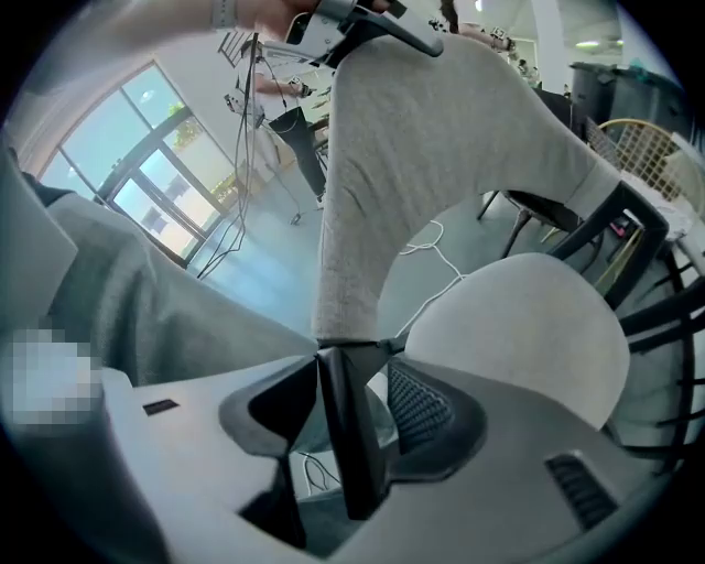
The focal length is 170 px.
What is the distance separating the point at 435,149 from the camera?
171 millimetres

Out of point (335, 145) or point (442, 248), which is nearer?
point (335, 145)

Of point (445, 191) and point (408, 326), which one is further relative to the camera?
point (408, 326)

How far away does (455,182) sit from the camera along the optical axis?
0.696 ft

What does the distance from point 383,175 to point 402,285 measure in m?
0.668

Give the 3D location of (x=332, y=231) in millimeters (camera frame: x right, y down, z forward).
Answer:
(-20, -42, 146)

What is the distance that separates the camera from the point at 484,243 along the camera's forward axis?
71.7 cm

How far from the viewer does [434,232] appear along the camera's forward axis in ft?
2.878

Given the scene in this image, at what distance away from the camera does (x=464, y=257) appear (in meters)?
0.731

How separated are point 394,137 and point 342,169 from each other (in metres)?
0.077

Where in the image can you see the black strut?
(349, 441)

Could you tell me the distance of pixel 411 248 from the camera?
880 millimetres

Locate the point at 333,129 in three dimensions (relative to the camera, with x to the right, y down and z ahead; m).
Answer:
(-0.021, -0.144, 0.128)

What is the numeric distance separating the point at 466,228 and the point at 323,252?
3.159ft

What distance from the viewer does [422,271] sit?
2.571 ft

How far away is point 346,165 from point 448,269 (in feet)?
2.459

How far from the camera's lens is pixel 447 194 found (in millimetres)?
225
